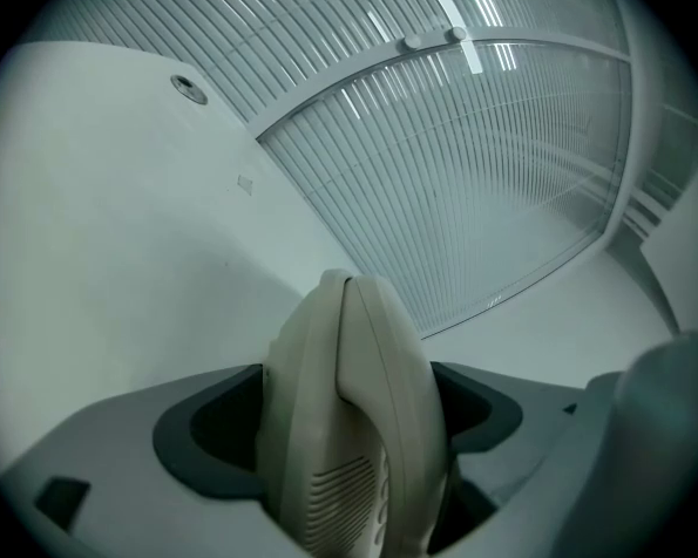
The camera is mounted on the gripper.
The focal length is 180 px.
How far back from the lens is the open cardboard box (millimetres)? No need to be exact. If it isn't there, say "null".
null
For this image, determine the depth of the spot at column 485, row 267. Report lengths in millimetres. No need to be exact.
Close to 617 mm.
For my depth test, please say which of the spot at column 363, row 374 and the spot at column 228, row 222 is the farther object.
The spot at column 228, row 222, by depth.
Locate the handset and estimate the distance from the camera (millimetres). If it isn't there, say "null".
column 401, row 390, 70 mm
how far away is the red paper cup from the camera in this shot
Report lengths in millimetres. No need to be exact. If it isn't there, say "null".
null
